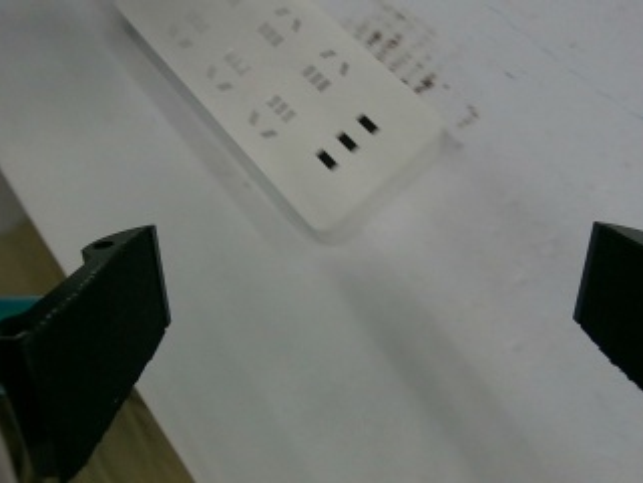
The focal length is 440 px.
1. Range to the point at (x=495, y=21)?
Approximately 25.6cm.
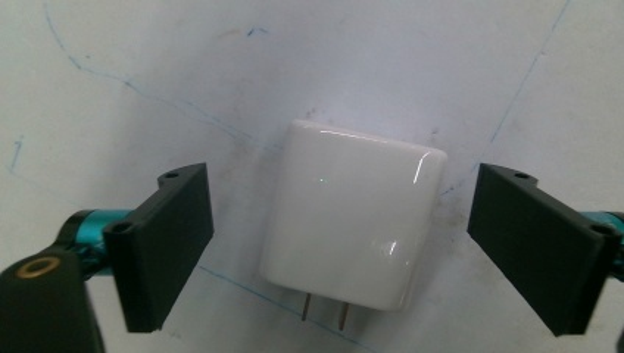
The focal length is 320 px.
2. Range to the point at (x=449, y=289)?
Approximately 11.8cm.
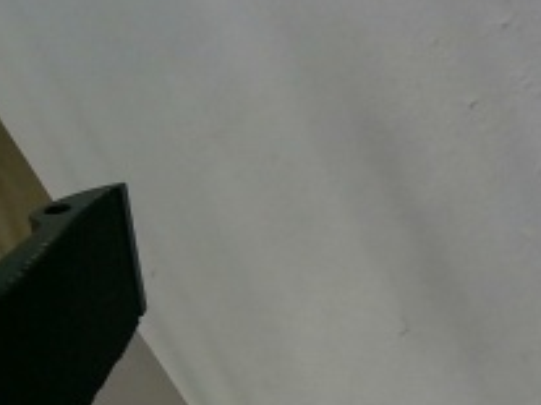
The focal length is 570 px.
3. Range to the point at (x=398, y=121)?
Approximately 22.4cm.
